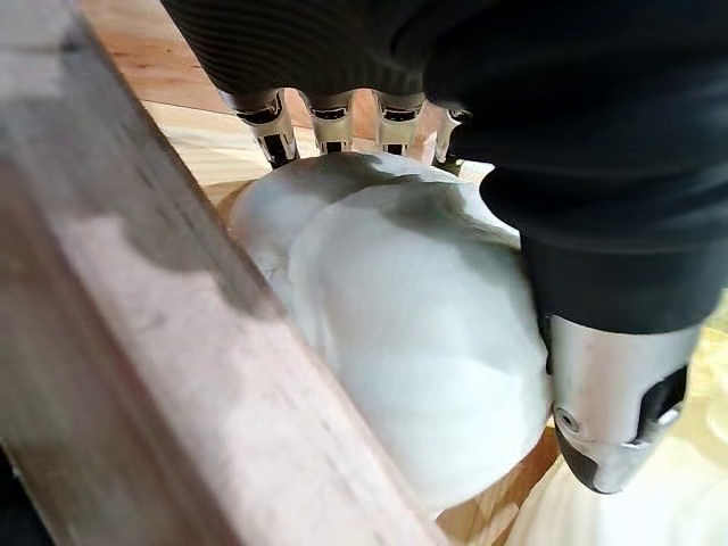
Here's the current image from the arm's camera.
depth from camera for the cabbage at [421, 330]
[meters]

~0.059 meters

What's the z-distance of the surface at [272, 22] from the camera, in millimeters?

~61 millimeters

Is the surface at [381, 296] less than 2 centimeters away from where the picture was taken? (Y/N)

N

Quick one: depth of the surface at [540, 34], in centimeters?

~4.2 centimeters

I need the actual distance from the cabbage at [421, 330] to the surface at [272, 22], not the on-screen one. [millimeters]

~60 millimeters

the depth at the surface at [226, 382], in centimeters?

~4.9 centimeters

